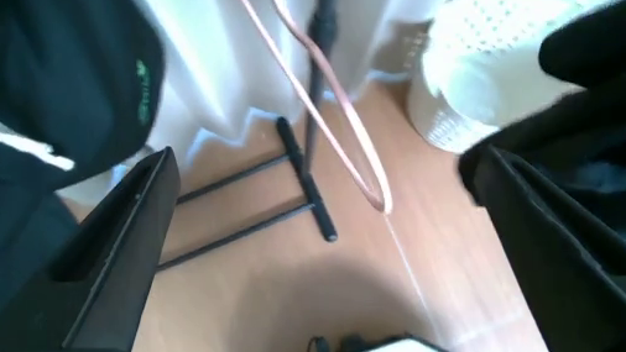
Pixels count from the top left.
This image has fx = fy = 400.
> Need depth of point x=46, y=230 from the camera. (in inches) Answer in JSON.
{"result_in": 19.8}
> Calculate the distance from point x=58, y=66 to point x=379, y=79. (in inches) Answer in JSON.
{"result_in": 41.1}
> Could you tell me how far apart point x=46, y=230 and point x=224, y=348 really are (inches)? Answer in JSON.
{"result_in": 30.0}
> What is the range offset of point x=186, y=108 behind point x=36, y=134 (inches)? Answer in JSON.
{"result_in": 25.0}
> For point x=379, y=79 and point x=58, y=66, whose distance to the camera is larger? Answer in JSON.
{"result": "point x=379, y=79"}
> how far point x=186, y=108 from point x=3, y=146
(in inches) Answer in JSON.
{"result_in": 27.9}
